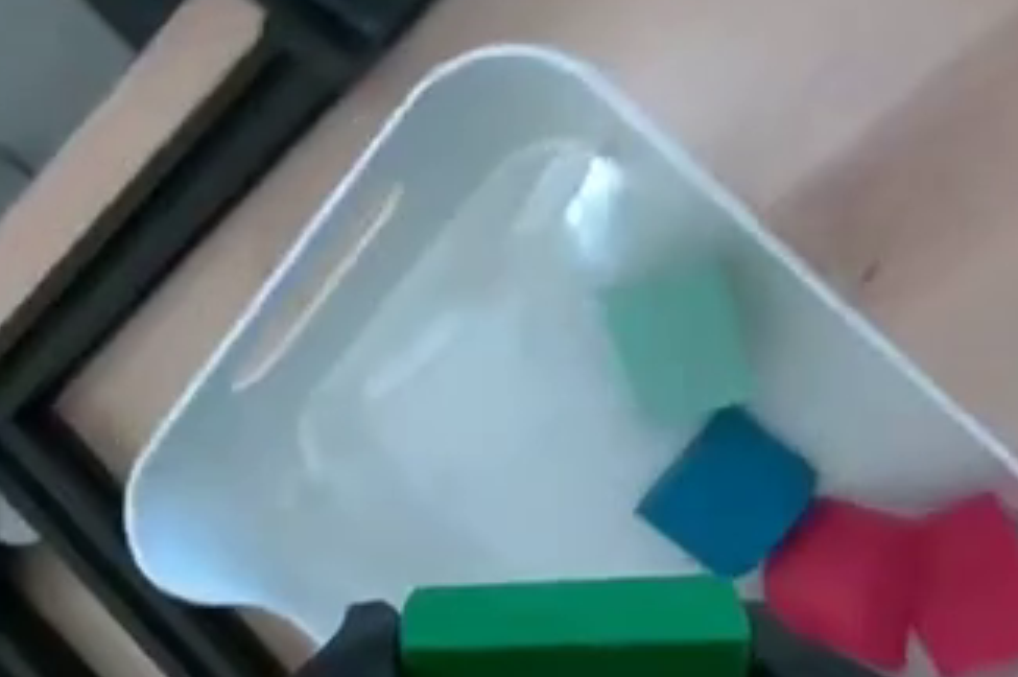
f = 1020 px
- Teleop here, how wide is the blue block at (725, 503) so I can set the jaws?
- 1.3 inches
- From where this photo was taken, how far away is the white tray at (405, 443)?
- 11.3 inches
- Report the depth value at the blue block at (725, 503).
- 10.0 inches
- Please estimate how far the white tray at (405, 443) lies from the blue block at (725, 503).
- 3.5 inches
